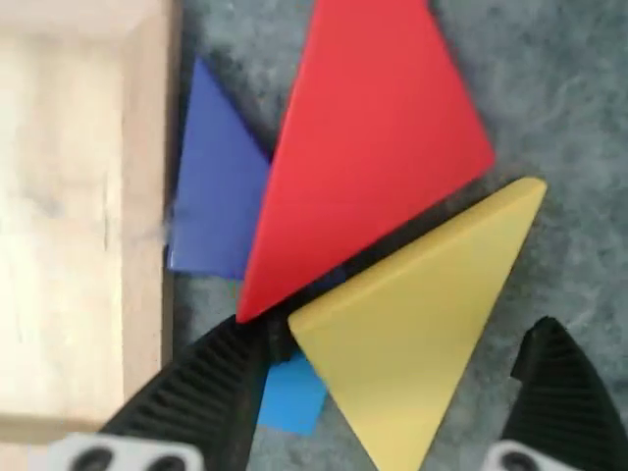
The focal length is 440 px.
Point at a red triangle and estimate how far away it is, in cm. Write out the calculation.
Position in the image: (383, 134)
Edge pixels: (278, 146), (449, 194)
Size in the image = √((449 - 278)² + (194 - 146)²) = 178 px
Physical size ≈ 4.3 cm
Depth = focal length × physical size / size in the image = 440 × 4.3 / 178 = 10.6 cm
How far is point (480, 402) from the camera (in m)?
0.13
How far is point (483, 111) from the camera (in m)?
0.11
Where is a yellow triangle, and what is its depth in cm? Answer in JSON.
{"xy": [389, 339], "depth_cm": 11.2}
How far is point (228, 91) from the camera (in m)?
0.11
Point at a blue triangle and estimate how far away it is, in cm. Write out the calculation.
Position in the image: (223, 174)
Edge pixels: (181, 164), (267, 176)
Size in the image = √((267 - 181)² + (176 - 164)²) = 87 px
Physical size ≈ 2.1 cm
Depth = focal length × physical size / size in the image = 440 × 2.1 / 87 = 10.6 cm
